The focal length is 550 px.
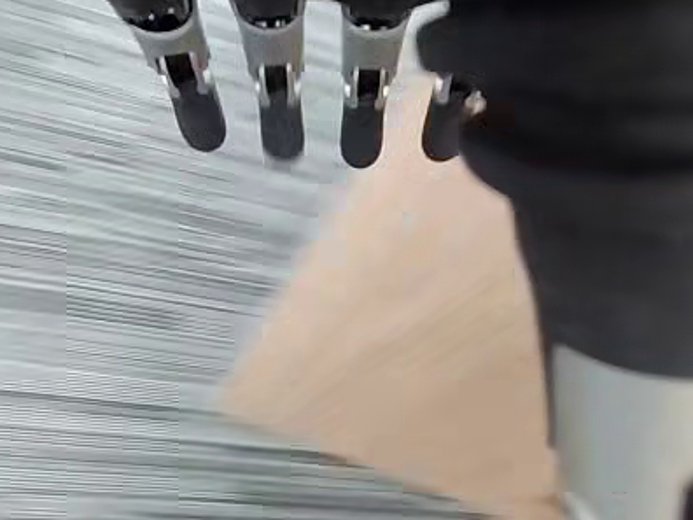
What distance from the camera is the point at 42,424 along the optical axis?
482 millimetres

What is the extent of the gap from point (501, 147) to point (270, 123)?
0.128 m

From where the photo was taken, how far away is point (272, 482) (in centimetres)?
53.4

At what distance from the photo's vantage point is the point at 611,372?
0.246 feet

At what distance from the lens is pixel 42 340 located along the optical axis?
1.716 feet

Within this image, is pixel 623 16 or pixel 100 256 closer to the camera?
pixel 623 16

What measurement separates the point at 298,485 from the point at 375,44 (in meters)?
0.492

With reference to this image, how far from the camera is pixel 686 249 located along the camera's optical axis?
0.203 feet

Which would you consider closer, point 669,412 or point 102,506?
point 669,412

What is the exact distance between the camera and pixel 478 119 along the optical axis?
0.072m

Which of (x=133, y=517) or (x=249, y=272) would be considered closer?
(x=133, y=517)

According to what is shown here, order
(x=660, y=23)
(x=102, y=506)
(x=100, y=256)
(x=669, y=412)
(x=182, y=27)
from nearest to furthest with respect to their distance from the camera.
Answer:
(x=660, y=23) < (x=669, y=412) < (x=182, y=27) < (x=102, y=506) < (x=100, y=256)

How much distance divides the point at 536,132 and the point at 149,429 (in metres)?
0.528

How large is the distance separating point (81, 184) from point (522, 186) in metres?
0.668

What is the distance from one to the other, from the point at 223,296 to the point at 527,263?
0.574 meters

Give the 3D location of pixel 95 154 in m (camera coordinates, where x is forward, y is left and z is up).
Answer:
(0.668, 0.315, 0.131)

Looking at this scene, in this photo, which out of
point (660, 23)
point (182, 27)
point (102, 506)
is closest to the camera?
point (660, 23)

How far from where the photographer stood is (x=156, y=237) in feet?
2.087

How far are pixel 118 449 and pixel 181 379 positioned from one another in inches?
3.54

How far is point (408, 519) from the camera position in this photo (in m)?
0.571

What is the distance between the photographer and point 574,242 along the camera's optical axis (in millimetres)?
68

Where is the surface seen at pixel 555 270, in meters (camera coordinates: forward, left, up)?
(0.073, -0.027, -0.001)

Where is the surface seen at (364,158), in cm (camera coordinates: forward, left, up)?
(19.7, -0.6, 3.6)
